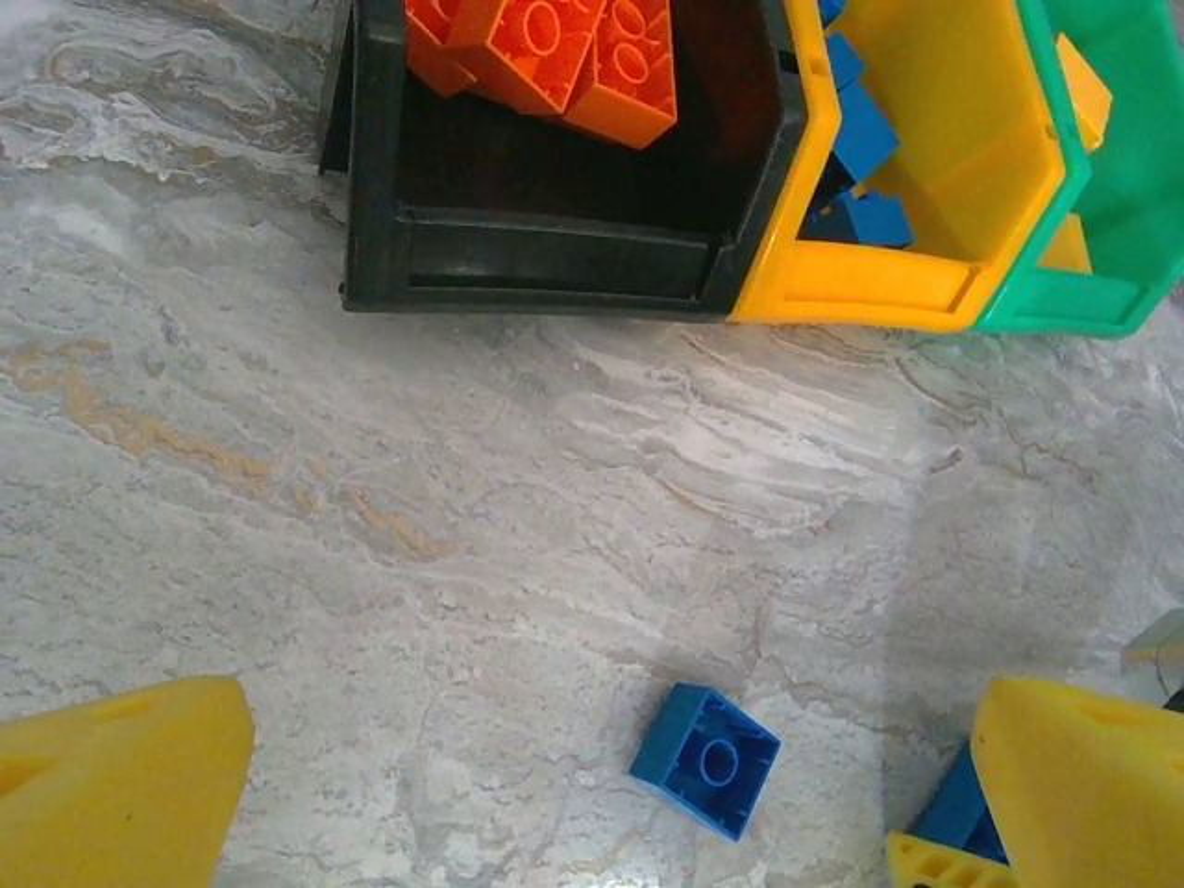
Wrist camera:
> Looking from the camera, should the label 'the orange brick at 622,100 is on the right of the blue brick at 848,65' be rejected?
Yes
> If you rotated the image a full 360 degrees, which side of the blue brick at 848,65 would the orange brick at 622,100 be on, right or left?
Left
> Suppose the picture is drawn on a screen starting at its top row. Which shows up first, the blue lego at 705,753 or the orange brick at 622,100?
The orange brick
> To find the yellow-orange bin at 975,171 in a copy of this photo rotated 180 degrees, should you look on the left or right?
Left
